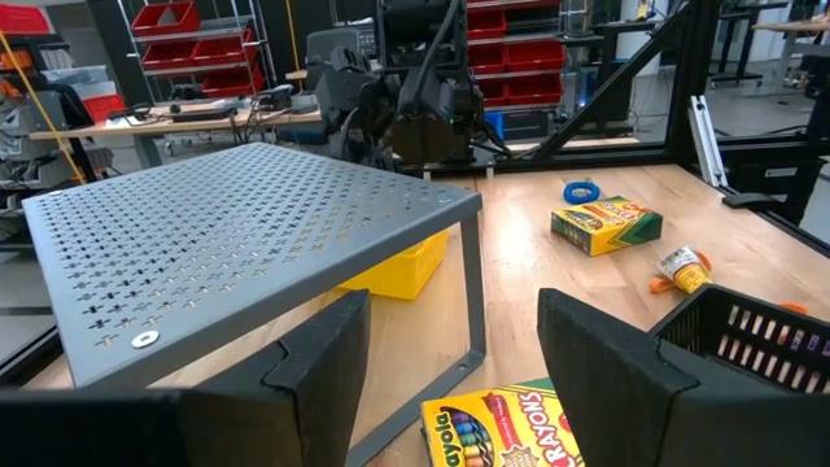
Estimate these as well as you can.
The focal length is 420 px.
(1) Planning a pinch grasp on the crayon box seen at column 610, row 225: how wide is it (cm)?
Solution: 10.7 centimetres
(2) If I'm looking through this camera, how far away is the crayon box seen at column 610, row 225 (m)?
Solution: 0.454 metres
